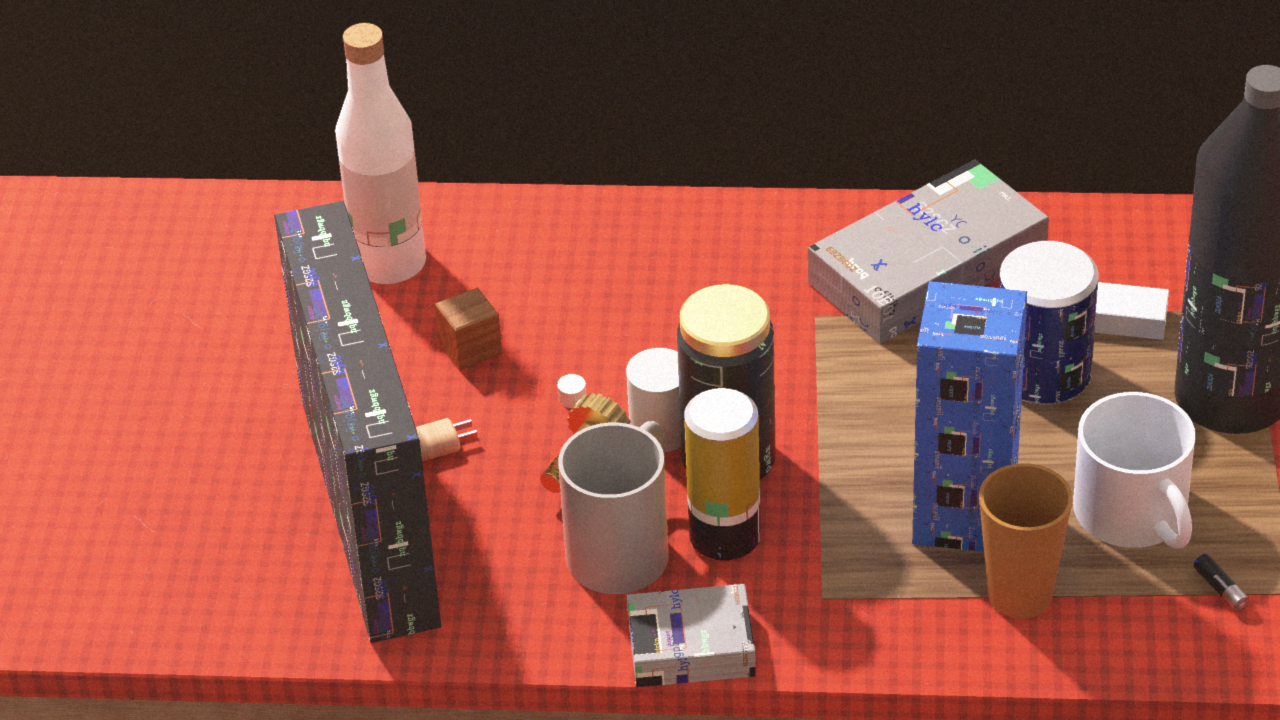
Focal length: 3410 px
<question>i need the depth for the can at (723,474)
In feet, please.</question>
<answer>8.1</answer>
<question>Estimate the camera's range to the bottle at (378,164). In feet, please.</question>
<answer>8.8</answer>
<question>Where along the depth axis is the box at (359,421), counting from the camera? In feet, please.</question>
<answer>7.8</answer>
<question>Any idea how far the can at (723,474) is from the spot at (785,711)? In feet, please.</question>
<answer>0.6</answer>
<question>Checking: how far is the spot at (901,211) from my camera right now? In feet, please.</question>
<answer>9.0</answer>
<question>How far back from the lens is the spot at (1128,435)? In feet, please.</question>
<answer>8.4</answer>
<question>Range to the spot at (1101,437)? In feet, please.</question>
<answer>8.3</answer>
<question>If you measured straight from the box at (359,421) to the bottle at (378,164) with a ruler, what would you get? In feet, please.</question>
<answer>1.2</answer>
